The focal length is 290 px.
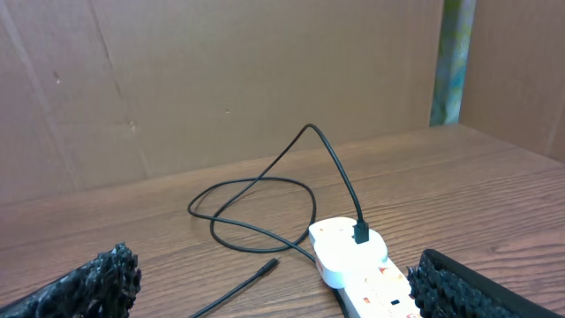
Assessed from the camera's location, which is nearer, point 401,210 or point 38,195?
point 401,210

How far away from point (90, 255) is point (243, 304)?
25.0 cm

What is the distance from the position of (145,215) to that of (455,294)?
0.491 metres

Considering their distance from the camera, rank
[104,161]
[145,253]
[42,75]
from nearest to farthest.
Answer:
1. [145,253]
2. [42,75]
3. [104,161]

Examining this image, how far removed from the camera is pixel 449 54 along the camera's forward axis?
0.621 m

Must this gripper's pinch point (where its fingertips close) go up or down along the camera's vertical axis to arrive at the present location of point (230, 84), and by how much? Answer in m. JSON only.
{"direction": "up", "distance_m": 0.181}

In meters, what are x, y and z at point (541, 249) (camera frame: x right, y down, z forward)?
(0.288, 0.101, 0.313)

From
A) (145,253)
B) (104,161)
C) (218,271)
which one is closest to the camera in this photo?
(218,271)

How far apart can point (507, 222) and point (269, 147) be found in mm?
426

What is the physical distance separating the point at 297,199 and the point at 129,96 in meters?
0.377

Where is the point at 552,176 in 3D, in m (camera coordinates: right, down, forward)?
(0.417, 0.028, 0.434)

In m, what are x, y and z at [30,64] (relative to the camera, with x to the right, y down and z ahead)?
(-0.441, -0.165, 0.502)

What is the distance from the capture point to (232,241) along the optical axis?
0.391 meters

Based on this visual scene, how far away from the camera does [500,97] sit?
0.562m

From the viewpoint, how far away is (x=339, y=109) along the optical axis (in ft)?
2.055

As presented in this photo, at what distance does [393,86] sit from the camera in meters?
0.626

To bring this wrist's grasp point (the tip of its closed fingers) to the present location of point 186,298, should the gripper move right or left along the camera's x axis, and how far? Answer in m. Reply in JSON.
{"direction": "left", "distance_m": 0.103}

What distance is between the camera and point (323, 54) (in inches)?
22.67

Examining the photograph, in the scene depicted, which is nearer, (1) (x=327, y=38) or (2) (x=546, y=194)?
(2) (x=546, y=194)

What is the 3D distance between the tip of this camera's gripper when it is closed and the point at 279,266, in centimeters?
26.3

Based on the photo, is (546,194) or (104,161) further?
(104,161)

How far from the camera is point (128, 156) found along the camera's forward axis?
1.931 feet

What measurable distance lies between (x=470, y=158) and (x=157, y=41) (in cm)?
60.8

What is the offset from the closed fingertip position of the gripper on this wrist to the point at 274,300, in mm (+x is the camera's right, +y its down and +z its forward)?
(-5, 115, 204)

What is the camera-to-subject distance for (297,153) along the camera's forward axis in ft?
2.059

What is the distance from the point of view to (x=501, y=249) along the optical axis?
319mm

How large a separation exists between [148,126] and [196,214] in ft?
0.773
